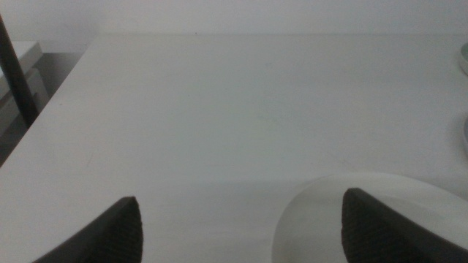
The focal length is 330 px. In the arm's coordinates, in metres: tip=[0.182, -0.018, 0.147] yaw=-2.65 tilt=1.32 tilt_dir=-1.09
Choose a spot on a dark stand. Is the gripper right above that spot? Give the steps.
Dark stand: at (15, 73)
Going straight down, the gripper lands: below the picture
Offset right in the picture ≈ -0.247 m
Offset up in the picture ≈ 0.267 m
Picture right, in the arm's axes = (cos(yaw), sin(yaw)) = (cos(-2.65), sin(-2.65)) = (-0.882, -0.472)
Picture up, in the arm's axes = (-sin(yaw), cos(yaw)) = (0.472, -0.882)
Move = offset right × picture right + offset up × picture up = -0.247 × (-0.882, -0.472) + 0.267 × (0.472, -0.882) = (0.344, -0.119) m
New position = tip + move = (0.182, -0.018) + (0.344, -0.119) = (0.526, -0.137) m
Distance to move = √(0.344² + (-0.119)²) = 0.364 m
Lined up (within 0.02 m)? 0.364 ≥ 0.02, so no
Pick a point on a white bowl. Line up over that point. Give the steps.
White bowl: at (311, 219)
Going straight down, the gripper lands: below the picture
Offset right in the picture ≈ 0.066 m
Offset up in the picture ≈ 0.105 m
Picture right, in the arm's axes = (cos(yaw), sin(yaw)) = (cos(-2.65), sin(-2.65)) = (-0.882, -0.472)
Picture up, in the arm's axes = (-sin(yaw), cos(yaw)) = (0.472, -0.882)
Move = offset right × picture right + offset up × picture up = 0.066 × (-0.882, -0.472) + 0.105 × (0.472, -0.882) = (-0.009, -0.124) m
New position = tip + move = (0.182, -0.018) + (-0.009, -0.124) = (0.173, -0.142) m
Distance to move = √((-0.009)² + (-0.124)²) = 0.124 m
Lined up before the move (within 0.02 m)? 0.124 ≥ 0.02, so no
